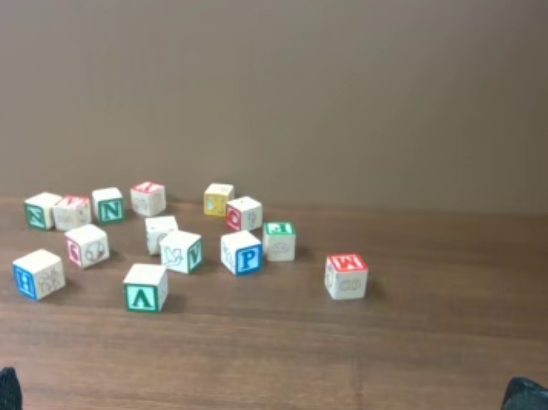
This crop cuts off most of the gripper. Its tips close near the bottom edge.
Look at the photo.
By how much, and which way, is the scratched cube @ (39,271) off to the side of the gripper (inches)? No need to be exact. About 8 inches to the left, I think.
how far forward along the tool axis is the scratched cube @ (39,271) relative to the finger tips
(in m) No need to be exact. Approx. 0.30 meters.
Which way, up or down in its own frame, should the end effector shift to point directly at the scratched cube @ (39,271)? It's down in the gripper's frame.
